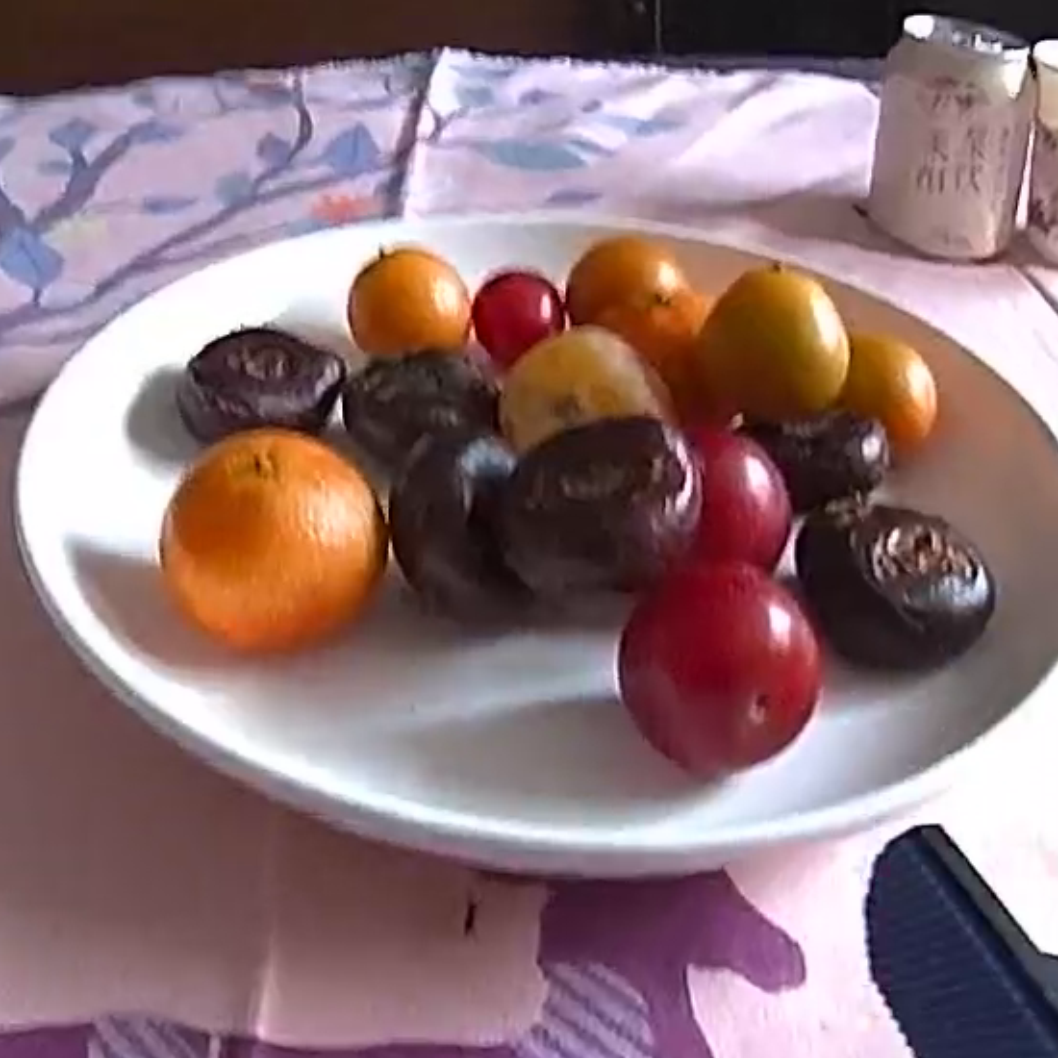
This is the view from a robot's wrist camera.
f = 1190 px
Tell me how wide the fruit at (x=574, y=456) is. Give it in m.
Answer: Something like 0.040 m.
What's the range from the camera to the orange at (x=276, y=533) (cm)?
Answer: Close to 22.9 cm.
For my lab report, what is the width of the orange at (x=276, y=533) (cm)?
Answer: 4.5 cm
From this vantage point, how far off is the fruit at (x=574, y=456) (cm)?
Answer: Approximately 22.9 cm.
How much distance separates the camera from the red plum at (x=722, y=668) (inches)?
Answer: Estimated at 8.0 in.
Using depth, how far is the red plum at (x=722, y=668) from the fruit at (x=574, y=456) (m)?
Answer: Just about 0.051 m.
